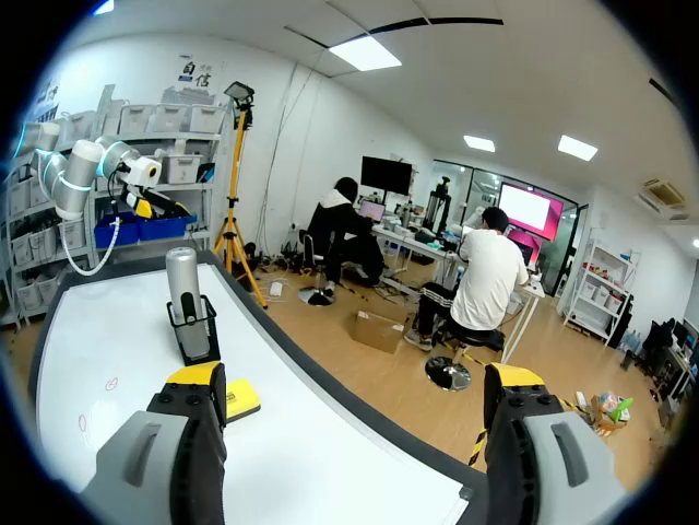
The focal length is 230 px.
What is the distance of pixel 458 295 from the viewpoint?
132.6cm

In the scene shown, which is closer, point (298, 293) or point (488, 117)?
point (298, 293)

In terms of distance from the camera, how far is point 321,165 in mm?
3028

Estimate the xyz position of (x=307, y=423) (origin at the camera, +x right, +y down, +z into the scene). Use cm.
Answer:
(-6.8, 22.2, 26.8)

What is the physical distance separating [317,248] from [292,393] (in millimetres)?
1588

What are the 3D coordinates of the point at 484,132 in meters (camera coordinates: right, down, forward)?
(2.295, -2.388, 3.110)

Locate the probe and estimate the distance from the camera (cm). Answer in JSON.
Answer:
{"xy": [181, 286], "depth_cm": 26.4}

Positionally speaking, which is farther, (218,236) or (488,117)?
(488,117)

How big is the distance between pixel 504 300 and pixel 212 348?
1447 mm

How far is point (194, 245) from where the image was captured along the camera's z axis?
1847 mm

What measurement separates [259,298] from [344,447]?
176.0 cm

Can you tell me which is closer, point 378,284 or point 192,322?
point 192,322

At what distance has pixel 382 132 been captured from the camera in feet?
12.09

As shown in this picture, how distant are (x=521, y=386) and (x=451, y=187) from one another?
5.90 metres

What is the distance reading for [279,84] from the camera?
6.689 feet

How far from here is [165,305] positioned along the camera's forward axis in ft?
1.34

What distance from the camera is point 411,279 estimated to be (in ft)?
10.68

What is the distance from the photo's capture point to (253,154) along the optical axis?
2241 millimetres
